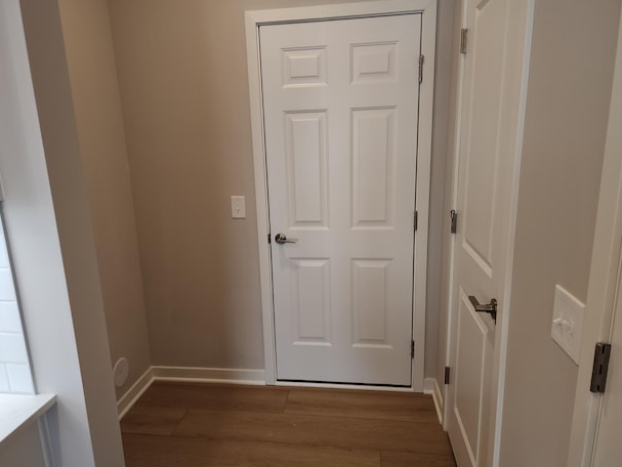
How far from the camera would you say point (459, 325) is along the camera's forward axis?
1.71 m

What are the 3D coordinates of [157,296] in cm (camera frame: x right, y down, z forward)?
(-98, 40, 243)

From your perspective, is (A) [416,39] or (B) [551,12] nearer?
(B) [551,12]

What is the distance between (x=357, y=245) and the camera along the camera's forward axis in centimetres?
220

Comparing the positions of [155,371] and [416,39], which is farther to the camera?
[155,371]

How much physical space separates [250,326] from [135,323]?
71 cm

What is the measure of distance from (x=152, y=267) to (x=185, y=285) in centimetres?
24

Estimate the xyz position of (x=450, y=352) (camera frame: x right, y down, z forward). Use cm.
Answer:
(68, 58, 187)

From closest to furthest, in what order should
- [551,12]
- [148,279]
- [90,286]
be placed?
[551,12] < [90,286] < [148,279]

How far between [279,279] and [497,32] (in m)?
1.61

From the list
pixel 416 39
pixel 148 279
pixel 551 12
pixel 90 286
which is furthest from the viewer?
pixel 148 279

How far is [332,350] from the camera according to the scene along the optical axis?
2.36m

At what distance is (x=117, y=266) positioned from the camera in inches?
84.9

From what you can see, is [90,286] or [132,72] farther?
[132,72]

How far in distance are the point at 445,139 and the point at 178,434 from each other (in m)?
2.10

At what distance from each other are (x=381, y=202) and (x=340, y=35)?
89 cm

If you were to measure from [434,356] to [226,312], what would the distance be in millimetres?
1285

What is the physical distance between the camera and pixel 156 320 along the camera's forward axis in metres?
2.47

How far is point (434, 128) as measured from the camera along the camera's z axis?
202 cm

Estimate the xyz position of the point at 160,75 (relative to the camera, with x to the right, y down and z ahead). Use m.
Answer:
(-0.85, -0.89, 2.13)

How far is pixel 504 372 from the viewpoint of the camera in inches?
44.6

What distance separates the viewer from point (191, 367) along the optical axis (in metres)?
2.51

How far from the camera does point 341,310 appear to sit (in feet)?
7.53
